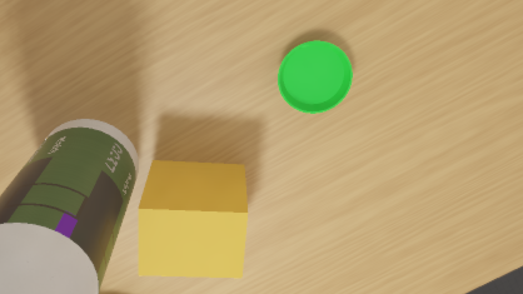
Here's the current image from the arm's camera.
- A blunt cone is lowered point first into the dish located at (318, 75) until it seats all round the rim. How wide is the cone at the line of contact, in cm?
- 5 cm.
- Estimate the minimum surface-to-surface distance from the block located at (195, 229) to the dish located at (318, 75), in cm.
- 6 cm.
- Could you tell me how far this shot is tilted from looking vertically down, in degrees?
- 25°.
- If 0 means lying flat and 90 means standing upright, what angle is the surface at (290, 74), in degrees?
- 1°.
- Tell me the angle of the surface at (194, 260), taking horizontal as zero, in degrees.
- 0°.
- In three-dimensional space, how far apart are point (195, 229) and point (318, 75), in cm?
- 13 cm.
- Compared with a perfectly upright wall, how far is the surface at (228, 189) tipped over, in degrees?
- 0°.
